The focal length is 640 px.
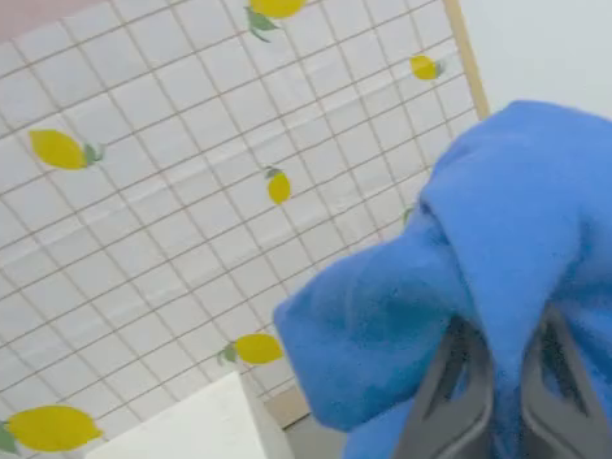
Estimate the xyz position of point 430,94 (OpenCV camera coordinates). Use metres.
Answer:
(0.162, -0.180, 0.835)

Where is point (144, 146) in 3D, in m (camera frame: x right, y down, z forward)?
(-0.170, -0.091, 0.771)

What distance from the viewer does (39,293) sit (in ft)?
2.635

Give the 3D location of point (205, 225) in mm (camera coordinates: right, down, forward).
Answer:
(-115, -4, 826)

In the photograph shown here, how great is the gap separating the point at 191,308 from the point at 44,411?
0.213 meters

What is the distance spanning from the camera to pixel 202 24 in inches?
28.96

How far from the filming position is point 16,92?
717 mm

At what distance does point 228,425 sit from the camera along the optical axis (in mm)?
834

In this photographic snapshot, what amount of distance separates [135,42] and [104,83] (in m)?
0.054

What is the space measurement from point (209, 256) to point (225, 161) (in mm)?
123

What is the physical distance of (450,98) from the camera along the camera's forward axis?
843 millimetres

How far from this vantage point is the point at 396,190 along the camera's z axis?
0.875m

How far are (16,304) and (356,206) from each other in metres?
0.407

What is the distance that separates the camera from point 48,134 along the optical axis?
0.740m

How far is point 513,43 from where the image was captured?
103.7cm

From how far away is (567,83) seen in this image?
1.092 meters

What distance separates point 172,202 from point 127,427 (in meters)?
0.323
